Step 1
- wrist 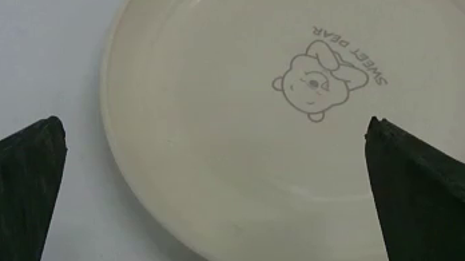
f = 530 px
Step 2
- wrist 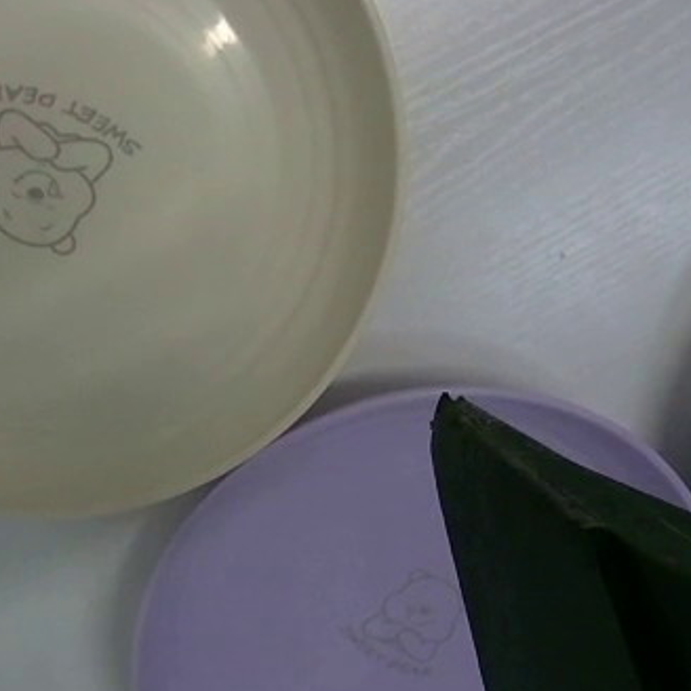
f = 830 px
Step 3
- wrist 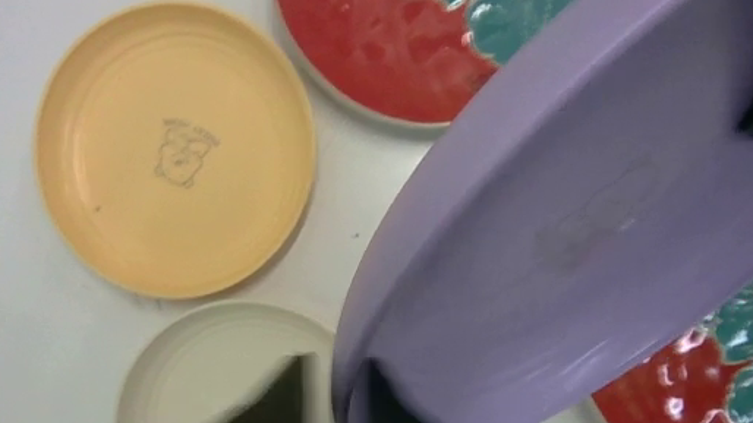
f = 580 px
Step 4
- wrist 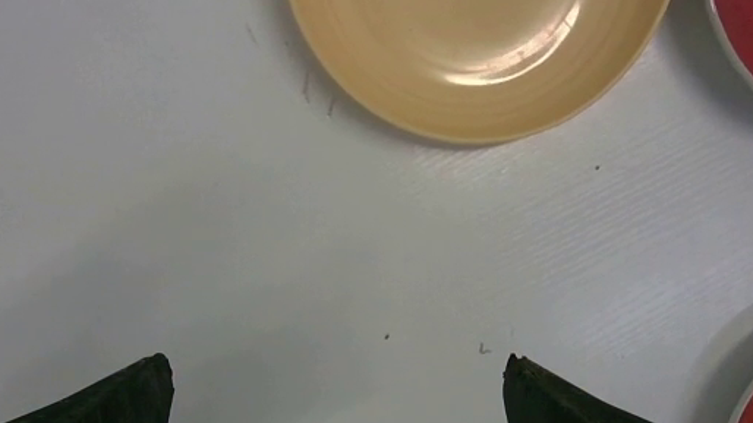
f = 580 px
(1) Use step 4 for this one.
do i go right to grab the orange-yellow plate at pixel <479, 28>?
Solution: yes
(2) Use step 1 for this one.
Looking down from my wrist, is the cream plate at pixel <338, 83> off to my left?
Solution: no
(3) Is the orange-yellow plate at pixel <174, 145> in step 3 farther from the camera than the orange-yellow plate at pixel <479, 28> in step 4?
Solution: yes
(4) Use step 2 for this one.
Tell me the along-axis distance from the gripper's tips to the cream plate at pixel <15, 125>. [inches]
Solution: 4.3 inches
